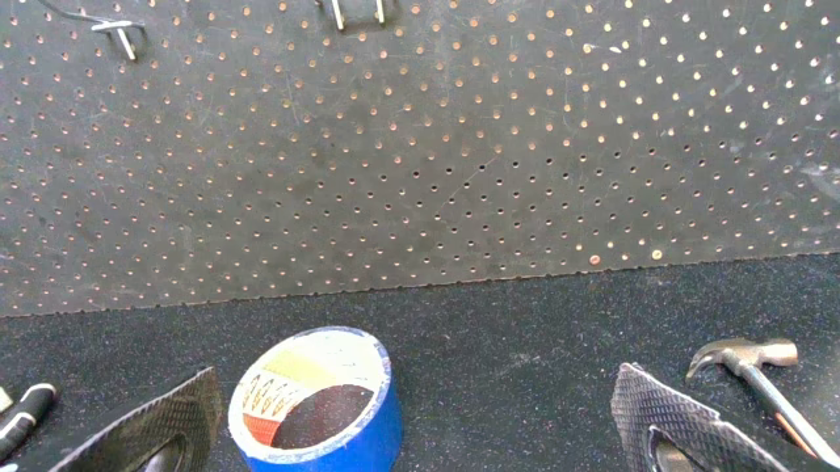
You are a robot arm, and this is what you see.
Question: Which lateral direction should the end effector move to get clear of the pegboard near (486, 139)?
Answer: left

Question: To get to the pegboard near (486, 139), does the tape need to travel up or down in the frame?
Answer: up

Question: Horizontally in the photo, is the path from the pegboard near (486, 139) to the tape to the right or to the left?
Answer: left

